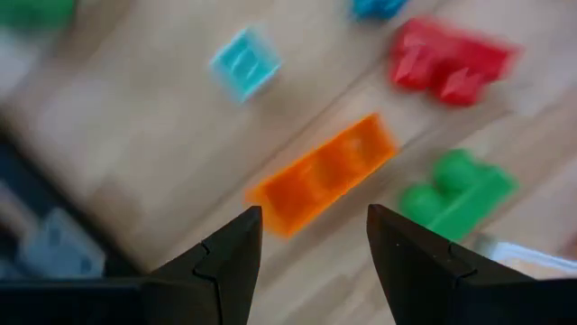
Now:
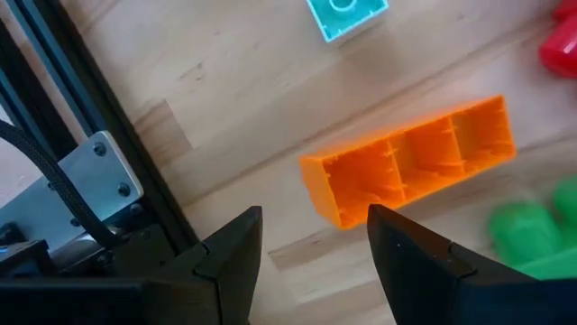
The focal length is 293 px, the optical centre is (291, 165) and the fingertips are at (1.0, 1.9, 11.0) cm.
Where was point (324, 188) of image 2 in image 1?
[267, 207]
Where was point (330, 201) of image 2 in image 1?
[274, 216]
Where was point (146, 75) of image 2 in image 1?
[88, 158]
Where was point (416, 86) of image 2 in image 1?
[319, 116]
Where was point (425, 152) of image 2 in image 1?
[334, 163]
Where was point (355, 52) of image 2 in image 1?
[265, 103]
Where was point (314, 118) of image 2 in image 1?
[245, 160]
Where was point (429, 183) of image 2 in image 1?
[343, 185]
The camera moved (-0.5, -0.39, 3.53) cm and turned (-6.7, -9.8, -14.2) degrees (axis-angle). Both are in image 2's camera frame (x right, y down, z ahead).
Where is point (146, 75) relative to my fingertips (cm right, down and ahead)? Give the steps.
Same point in image 1: (88, 158)
Lens distortion: small, but the point shifts too little to triangulate reliably
Depth ≈ 19.7 cm
Right of the camera = (x - centre x) * depth / focal length = (146 - 291) * 19.7 / 293 = -9.7 cm
Down from the camera = (y - centre y) * depth / focal length = (75 - 165) * 19.7 / 293 = -6.1 cm
From the fingertips = (right, down, depth) - fingertips = (-9.7, -6.1, 19.7) - (1.0, 1.9, 11.0) = (-10.7, -8.0, 8.7) cm
Is that point where the fingertips would close? no
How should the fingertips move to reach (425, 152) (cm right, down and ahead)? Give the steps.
Same point in image 1: (334, 163)
Lens distortion: small
Corrected for the turn = (334, 163) rotated by (6.7, 9.8, 14.2) degrees = (390, 146)
Parallax in x = 390 - 425 = -35 px
Pixels from centre = 390 - 291 = 99 px
Depth = (focal length * move right - pixels from centre * move ahead) / parallax = (293 * (-0.5) - 99 * 3.53) / (-35) = (-146.5 - 349.47) / (-35) = -495.97 / (-35) = 14.2 cm
Right of the camera = (x - centre x) * depth / focal length = (425 - 291) * 14.2 / 293 = 6.5 cm
Down from the camera = (y - centre y) * depth / focal length = (152 - 165) * 14.2 / 293 = -0.6 cm
From the fingertips = (right, down, depth) - fingertips = (6.5, -0.6, 14.2) - (1.0, 1.9, 11.0) = (5.5, -2.5, 3.2) cm
Is that point where the fingertips would close? no
